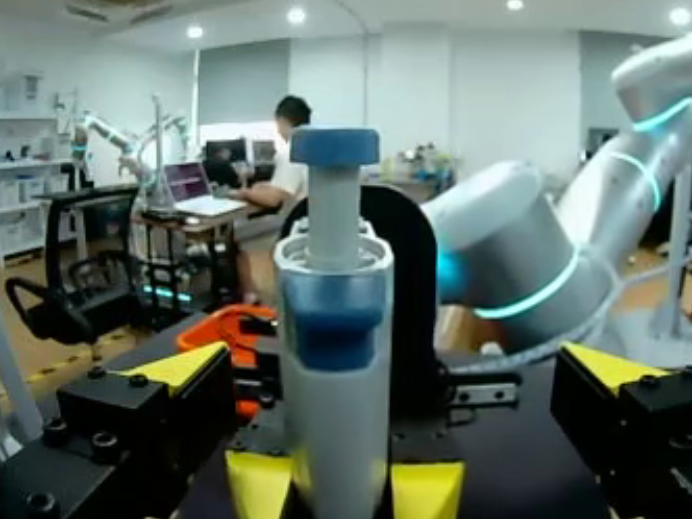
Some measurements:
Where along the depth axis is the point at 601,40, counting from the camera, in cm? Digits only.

414.7

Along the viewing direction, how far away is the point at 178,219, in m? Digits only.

1.984

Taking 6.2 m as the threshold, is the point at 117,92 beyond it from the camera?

no

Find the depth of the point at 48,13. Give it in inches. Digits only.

134.1

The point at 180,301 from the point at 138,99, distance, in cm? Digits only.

393.8

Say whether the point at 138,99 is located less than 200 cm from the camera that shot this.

no

